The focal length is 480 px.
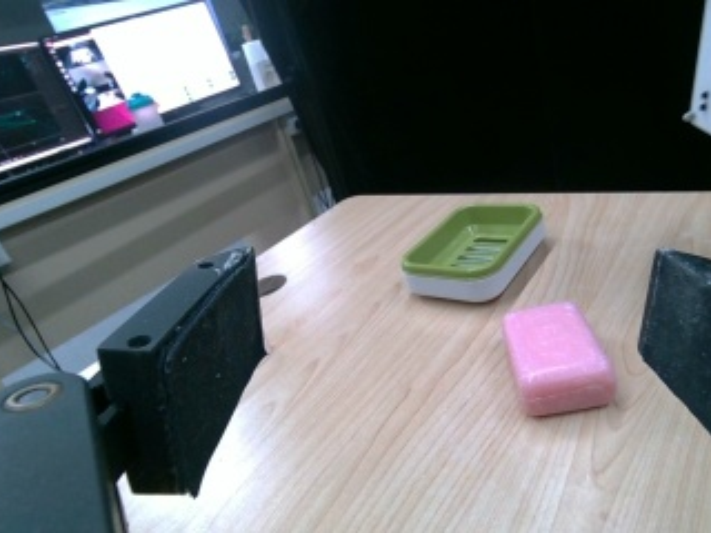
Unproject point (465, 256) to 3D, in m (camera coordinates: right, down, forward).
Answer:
(0.105, -0.009, 0.449)

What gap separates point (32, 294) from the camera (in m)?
1.230

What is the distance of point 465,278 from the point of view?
1.241 feet

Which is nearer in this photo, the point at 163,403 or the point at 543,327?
the point at 163,403

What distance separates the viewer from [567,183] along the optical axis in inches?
32.99

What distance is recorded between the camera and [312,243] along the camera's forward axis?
62.9 cm

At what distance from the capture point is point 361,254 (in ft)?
1.816

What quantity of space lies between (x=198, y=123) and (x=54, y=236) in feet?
1.460

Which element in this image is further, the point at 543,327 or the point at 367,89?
the point at 367,89

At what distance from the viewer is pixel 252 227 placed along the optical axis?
1672 mm

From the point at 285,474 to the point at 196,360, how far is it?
258mm

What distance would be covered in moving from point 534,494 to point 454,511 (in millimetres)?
42

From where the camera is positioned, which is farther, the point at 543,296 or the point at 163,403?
the point at 543,296

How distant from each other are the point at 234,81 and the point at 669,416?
175.7cm

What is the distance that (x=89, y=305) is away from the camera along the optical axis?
1.344 meters

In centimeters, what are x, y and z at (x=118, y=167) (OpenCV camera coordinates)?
(-56.4, -23.8, 121.7)

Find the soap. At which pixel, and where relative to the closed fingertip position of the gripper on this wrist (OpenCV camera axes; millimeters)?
(558, 358), offset (97, 51, 158)

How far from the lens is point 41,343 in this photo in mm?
1258
